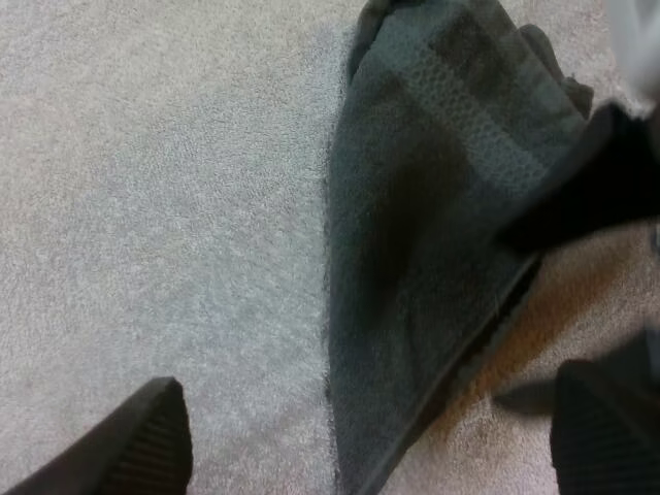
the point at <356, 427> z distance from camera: 33 centimetres.
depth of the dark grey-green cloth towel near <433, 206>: 35 centimetres.
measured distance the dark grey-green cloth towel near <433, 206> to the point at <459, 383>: 10 centimetres.
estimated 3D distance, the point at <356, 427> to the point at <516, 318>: 11 centimetres.
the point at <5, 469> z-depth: 32 centimetres.
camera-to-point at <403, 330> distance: 34 centimetres.
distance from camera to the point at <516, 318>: 36 centimetres.
